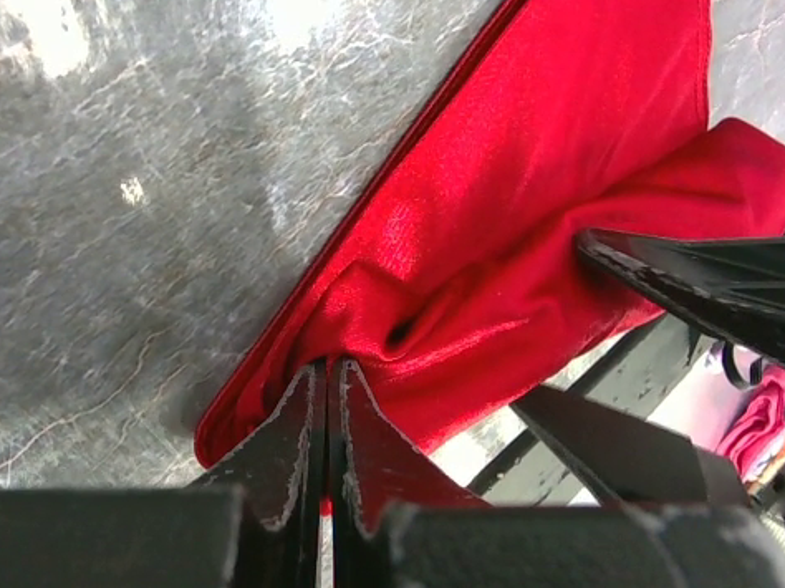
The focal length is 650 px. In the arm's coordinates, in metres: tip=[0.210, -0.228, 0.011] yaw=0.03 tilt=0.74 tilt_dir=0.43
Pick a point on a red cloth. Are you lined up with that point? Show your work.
Red cloth: at (563, 128)
Where the gripper would land, going straight down: (307, 356)
Offset right in the image ~ 0.088 m
Offset up in the image ~ 0.034 m
Image right, in the arm's axes = (cos(yaw), sin(yaw)) = (cos(0.03), sin(0.03)) = (1.000, 0.030)
Image up, in the arm's axes = (-sin(yaw), cos(yaw)) = (-0.030, 1.000)
Move = offset right * image right + offset up * image up = 0.088 * (1.000, 0.030) + 0.034 * (-0.030, 1.000) = (0.087, 0.037) m
New position = tip + move = (0.210, -0.228) + (0.087, 0.037) = (0.297, -0.191) m
Length of the move = sqrt(0.087**2 + 0.037**2) = 0.095 m
Lined up (within 0.02 m)? 0.095 >= 0.02, so no
